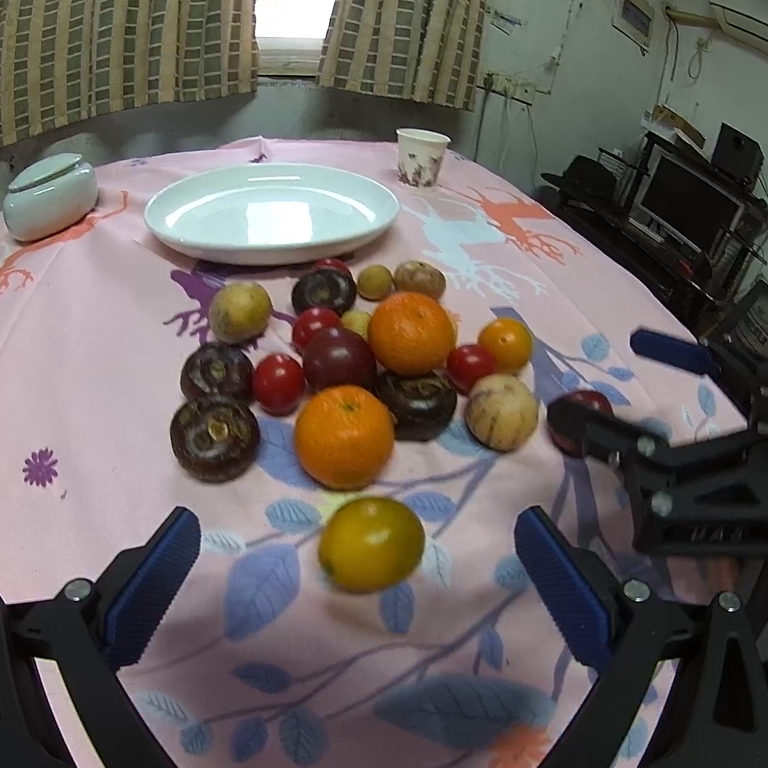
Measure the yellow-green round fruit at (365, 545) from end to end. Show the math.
Actual size ≈ 4.1 cm
Edges: (320, 564), (421, 522)
Size in pixels = √((421 - 320)² + (564 - 522)²) = 109 px
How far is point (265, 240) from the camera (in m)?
0.325
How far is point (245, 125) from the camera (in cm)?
85.0
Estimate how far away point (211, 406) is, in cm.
17.5
